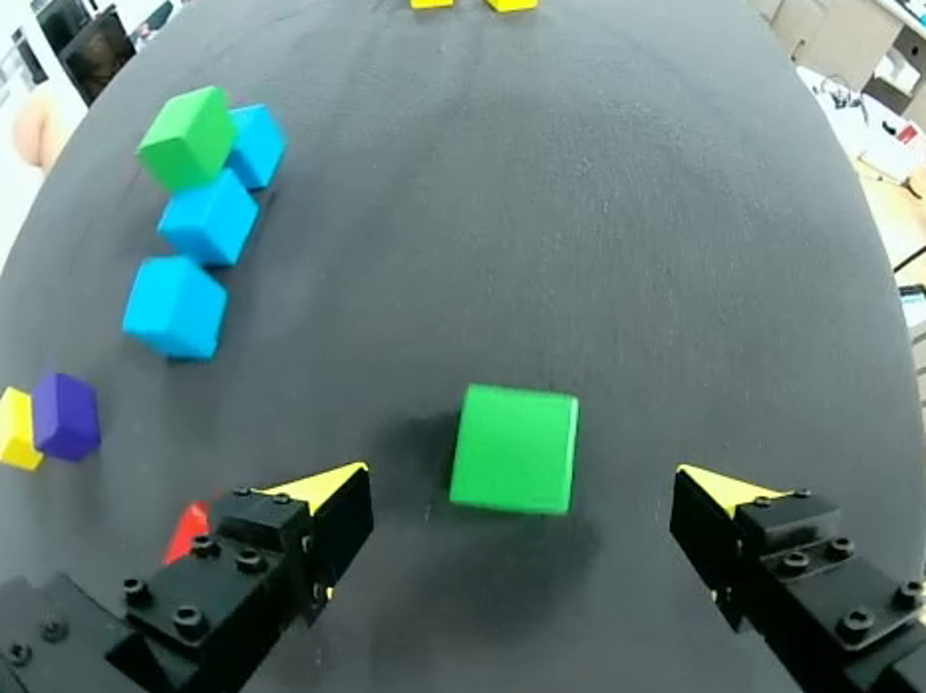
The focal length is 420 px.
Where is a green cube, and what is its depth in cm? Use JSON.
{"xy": [515, 433], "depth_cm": 10.3}
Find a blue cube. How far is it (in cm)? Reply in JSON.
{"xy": [207, 221], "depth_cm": 12.5}
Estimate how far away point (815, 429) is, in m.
0.135
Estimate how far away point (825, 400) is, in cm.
14.0
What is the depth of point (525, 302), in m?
0.150
